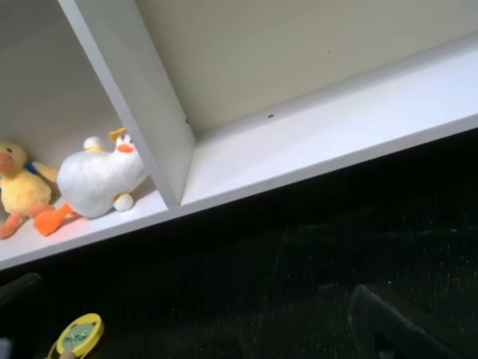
**Question:** Suppose wrapping paper unrolled sideways across the frame reached the white duck plush at (101, 175) first and the yellow duck plush at (19, 185) second. Which edge, right or left, did it start at?
A. left
B. right
**Answer:** B

**Question:** Suppose the white duck plush at (101, 175) stays put and the yellow duck plush at (19, 185) gets nudged toward it. Seen from the camera, does the yellow duck plush at (19, 185) slide left or right?
A. right
B. left
**Answer:** A

